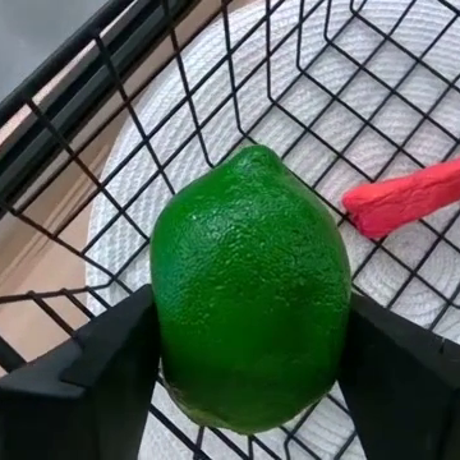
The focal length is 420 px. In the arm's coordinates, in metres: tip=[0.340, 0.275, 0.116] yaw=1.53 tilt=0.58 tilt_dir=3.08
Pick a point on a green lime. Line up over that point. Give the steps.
Green lime: pixel (248, 288)
Spot straight below the gripper: (251, 305)
Offset right in the picture ≈ -0.004 m
Offset up in the picture ≈ 0.002 m
Picture right, in the arm's axes = (cos(yaw), sin(yaw)) = (cos(1.53), sin(1.53)) = (0.041, 0.999)
Picture up, in the arm's axes = (-sin(yaw), cos(yaw)) = (-0.999, 0.041)
Move = offset right × picture right + offset up × picture up = -0.004 × (0.041, 0.999) + 0.002 × (-0.999, 0.041) = (-0.002, -0.004) m
Target = tip + move = (0.340, 0.275) + (-0.002, -0.004) = (0.338, 0.271) m
Length of the move = √((-0.002)² + (-0.004)²) = 0.004 m
Lined up before the move (within 0.02 m)? 0.004 < 0.02, so yes
